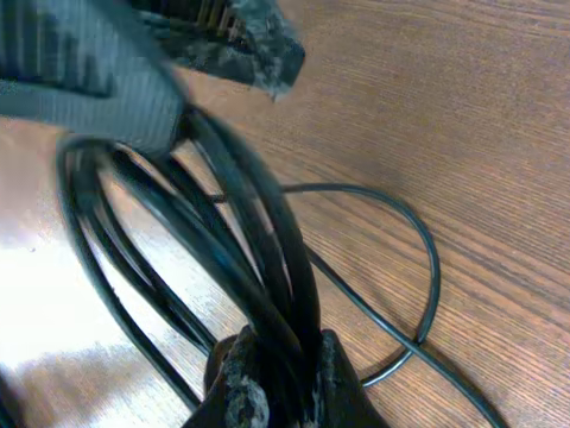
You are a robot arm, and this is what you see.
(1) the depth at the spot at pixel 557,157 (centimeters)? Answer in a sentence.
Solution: The spot at pixel 557,157 lies at roughly 22.4 centimeters from the camera.
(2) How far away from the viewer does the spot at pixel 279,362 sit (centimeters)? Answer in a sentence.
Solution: The estimated depth of the spot at pixel 279,362 from the camera is 9.0 centimeters.
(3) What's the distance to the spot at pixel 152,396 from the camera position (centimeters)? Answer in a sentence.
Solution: Along the camera's viewing axis, the spot at pixel 152,396 is 32.4 centimeters out.
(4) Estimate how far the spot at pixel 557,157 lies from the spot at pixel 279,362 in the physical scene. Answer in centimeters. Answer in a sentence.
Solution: A string stretched from the spot at pixel 279,362 to the spot at pixel 557,157 would measure 22.3 centimeters.
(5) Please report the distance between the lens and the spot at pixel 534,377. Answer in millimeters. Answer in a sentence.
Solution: From the viewpoint of this photo, the spot at pixel 534,377 is 205 millimeters away.
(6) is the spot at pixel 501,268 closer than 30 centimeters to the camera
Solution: yes
